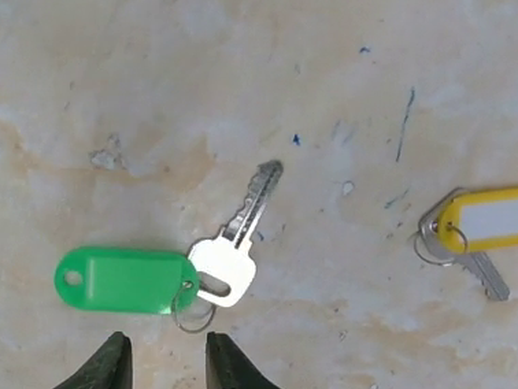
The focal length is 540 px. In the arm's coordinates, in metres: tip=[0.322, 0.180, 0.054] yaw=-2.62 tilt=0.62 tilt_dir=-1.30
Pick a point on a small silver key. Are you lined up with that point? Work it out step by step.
Small silver key: pixel (476, 262)
Where the gripper would land if it went straight down: (154, 300)
Offset right in the image ≈ 0.124 m
Offset up in the image ≈ 0.009 m
Image right, in the arm's axes = (cos(yaw), sin(yaw)) = (cos(-2.62), sin(-2.62)) = (-0.867, -0.498)
Image up, in the arm's axes = (-sin(yaw), cos(yaw)) = (0.498, -0.867)
Move = offset right · image right + offset up · image up = 0.124 · (-0.867, -0.498) + 0.009 · (0.498, -0.867) = (-0.103, -0.070) m
Goal = tip + move = (0.322, 0.180) + (-0.103, -0.070) = (0.219, 0.110) m
Distance to move = √((-0.103)² + (-0.070)²) = 0.125 m
Lined up (within 0.02 m)? 0.125 ≥ 0.02, so no
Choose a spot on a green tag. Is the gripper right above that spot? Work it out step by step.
Green tag: pixel (95, 278)
Where the gripper would land if it went straight down: (154, 300)
Offset right in the image ≈ -0.020 m
Offset up in the image ≈ 0.009 m
Image right, in the arm's axes = (cos(yaw), sin(yaw)) = (cos(-2.62), sin(-2.62)) = (-0.867, -0.498)
Image up, in the arm's axes = (-sin(yaw), cos(yaw)) = (0.498, -0.867)
Move = offset right · image right + offset up · image up = -0.020 · (-0.867, -0.498) + 0.009 · (0.498, -0.867) = (0.022, 0.002) m
Goal = tip + move = (0.322, 0.180) + (0.022, 0.002) = (0.344, 0.182) m
Distance to move = √(0.022² + 0.002²) = 0.022 m
Lined up (within 0.02 m)? 0.022 ≥ 0.02, so no
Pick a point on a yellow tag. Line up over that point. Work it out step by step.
Yellow tag: pixel (509, 217)
Where the gripper would land if it went straight down: (154, 300)
Offset right in the image ≈ 0.133 m
Offset up in the image ≈ 0.026 m
Image right, in the arm's axes = (cos(yaw), sin(yaw)) = (cos(-2.62), sin(-2.62)) = (-0.867, -0.498)
Image up, in the arm's axes = (-sin(yaw), cos(yaw)) = (0.498, -0.867)
Move = offset right · image right + offset up · image up = 0.133 · (-0.867, -0.498) + 0.026 · (0.498, -0.867) = (-0.102, -0.089) m
Goal = tip + move = (0.322, 0.180) + (-0.102, -0.089) = (0.220, 0.091) m
Distance to move = √((-0.102)² + (-0.089)²) = 0.135 m
Already lined up (within 0.02 m)? 0.135 ≥ 0.02, so no
